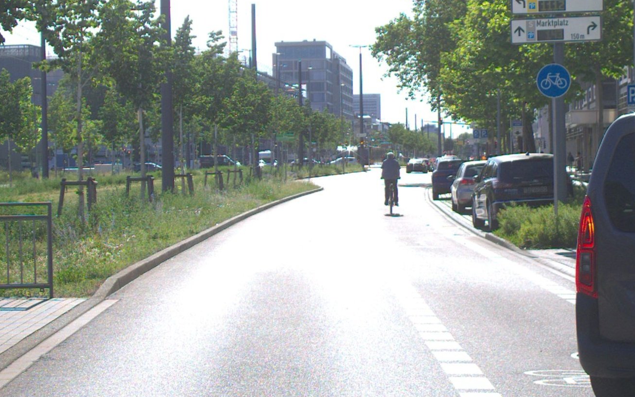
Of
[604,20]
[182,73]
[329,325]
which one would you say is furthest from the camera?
[182,73]

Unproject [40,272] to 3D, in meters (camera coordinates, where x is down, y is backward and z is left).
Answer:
(0.84, -19.00, 3.17)

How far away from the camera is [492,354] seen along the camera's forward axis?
12527 mm

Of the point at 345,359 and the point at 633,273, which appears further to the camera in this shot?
the point at 345,359

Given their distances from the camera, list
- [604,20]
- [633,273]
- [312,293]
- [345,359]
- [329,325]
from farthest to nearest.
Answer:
1. [604,20]
2. [312,293]
3. [329,325]
4. [345,359]
5. [633,273]

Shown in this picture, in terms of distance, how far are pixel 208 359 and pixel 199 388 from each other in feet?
4.49

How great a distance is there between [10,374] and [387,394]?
2.58 metres

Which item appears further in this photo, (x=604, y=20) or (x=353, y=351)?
(x=604, y=20)

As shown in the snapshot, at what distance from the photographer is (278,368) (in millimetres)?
11671

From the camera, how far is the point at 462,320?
1511 cm

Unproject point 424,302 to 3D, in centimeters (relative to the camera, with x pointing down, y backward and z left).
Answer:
(105, -1693, -108)

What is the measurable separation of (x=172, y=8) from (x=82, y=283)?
22733 millimetres

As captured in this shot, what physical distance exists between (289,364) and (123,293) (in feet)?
19.2

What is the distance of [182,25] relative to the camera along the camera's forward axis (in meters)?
45.5

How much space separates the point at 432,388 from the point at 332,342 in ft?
8.71

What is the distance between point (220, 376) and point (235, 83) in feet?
166

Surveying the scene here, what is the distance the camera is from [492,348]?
12.9 metres

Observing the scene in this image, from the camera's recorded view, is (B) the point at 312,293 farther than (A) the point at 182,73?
No

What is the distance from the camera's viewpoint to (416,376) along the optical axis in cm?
1136

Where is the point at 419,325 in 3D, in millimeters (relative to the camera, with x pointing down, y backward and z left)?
(1105, -14569, -892)

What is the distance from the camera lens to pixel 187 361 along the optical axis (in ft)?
39.0

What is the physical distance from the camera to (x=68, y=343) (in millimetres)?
12935

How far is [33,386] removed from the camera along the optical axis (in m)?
10.6
